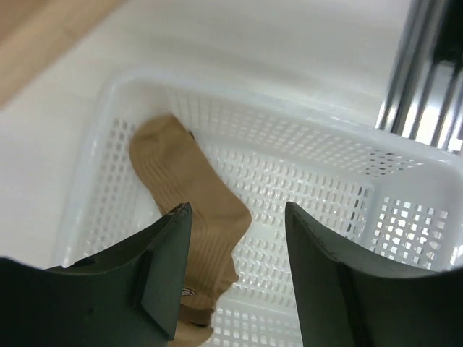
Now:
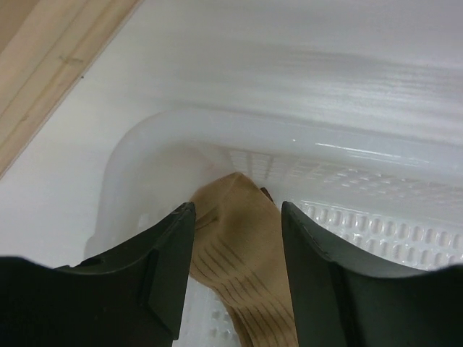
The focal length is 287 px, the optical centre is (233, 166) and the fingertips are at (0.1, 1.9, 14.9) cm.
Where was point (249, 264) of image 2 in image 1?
[177, 177]
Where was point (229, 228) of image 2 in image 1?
[166, 153]
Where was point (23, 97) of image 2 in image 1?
[32, 51]
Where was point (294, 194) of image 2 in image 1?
[209, 138]
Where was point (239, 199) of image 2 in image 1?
[174, 134]
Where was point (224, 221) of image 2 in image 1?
[163, 148]
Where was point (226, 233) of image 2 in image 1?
[163, 155]
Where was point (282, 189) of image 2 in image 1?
[203, 134]
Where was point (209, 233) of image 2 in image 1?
[153, 153]
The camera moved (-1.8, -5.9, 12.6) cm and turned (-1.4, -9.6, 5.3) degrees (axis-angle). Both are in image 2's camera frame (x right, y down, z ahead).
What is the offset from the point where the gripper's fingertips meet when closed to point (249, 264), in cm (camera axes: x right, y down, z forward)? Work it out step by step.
In image 1: (177, 177)
Lens distortion: small
With the camera's turn undone = (177, 177) rotated by (1.4, 9.6, -5.3) degrees = (227, 173)
Parallax in y = 173 - 264 = -91 px
Pixels from centre = 173 - 166 = 7 px
Depth = (focal length · move down - pixels from centre · move ahead) / parallax = (287 · (-5.9) - 7 · 12.6) / (-91) = (-1693.3 - 88.2) / (-91) = -1781.5 / (-91) = 19.6 cm
Right of the camera = (x - centre x) · depth / focal length = (249 - 233) · 19.6 / 287 = 1.1 cm
Down from the camera = (y - centre y) · depth / focal length = (264 - 166) · 19.6 / 287 = 6.7 cm
From the fingertips = (right, down, depth) - fingertips = (1.1, 6.7, 19.6) - (0.1, 1.9, 14.9) = (1.0, 4.8, 4.7) cm
Would closing now pinch that exact spot? no
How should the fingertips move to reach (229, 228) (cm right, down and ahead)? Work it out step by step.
In image 1: (166, 153)
Lens distortion: small
With the camera's turn undone = (166, 153) rotated by (1.4, 9.6, -5.3) degrees = (214, 150)
Parallax in y = 150 - 228 = -78 px
Pixels from centre = 150 - 166 = -16 px
Depth = (focal length · move down - pixels from centre · move ahead) / parallax = (287 · (-5.9) - (-16) · 12.6) / (-78) = (-1693.3 - (-201.6)) / (-78) = -1491.7 / (-78) = 19.1 cm
Right of the camera = (x - centre x) · depth / focal length = (229 - 233) · 19.1 / 287 = -0.3 cm
Down from the camera = (y - centre y) · depth / focal length = (228 - 166) · 19.1 / 287 = 4.1 cm
From the fingertips = (right, down, depth) - fingertips = (-0.3, 4.1, 19.1) - (0.1, 1.9, 14.9) = (-0.4, 2.2, 4.2) cm
Would closing now pinch that exact spot? no
